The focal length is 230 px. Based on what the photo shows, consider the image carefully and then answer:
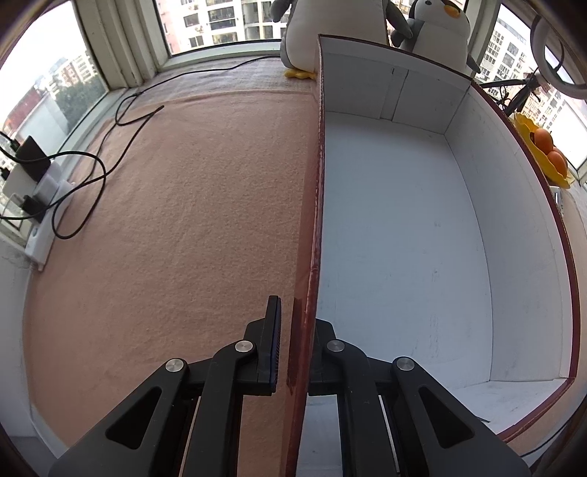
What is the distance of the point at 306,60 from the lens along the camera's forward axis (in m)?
0.259

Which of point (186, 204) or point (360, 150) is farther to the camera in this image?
point (360, 150)

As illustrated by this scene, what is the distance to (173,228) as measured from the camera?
0.590 ft

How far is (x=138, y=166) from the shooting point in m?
0.215

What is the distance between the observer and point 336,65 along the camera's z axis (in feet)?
0.593

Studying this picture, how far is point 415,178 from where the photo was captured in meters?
0.199

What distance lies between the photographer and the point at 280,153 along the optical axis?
21.2 cm

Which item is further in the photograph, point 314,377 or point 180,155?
point 180,155

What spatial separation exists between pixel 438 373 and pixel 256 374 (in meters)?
0.151

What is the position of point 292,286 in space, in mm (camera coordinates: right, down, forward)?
(2, 30, 160)

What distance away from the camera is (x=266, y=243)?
17.4 cm

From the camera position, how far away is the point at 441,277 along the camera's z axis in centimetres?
15.8

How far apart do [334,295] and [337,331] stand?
1.00 inches

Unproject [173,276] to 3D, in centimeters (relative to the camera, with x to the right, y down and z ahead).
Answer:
(-9.3, 2.6, 16.3)

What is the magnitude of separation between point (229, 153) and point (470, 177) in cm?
26.9

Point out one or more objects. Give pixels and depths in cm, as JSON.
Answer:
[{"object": "long open box", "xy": [404, 220], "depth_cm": 17.9}]

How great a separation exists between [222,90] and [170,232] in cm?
24.4

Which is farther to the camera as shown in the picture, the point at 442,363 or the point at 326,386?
the point at 442,363
